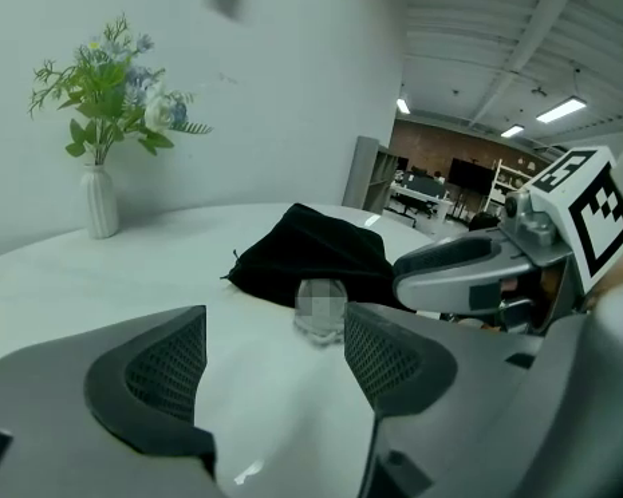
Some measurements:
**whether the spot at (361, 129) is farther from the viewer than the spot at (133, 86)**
yes

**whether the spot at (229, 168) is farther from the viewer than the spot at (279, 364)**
yes

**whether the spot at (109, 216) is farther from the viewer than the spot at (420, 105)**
no

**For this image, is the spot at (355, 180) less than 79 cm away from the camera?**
no

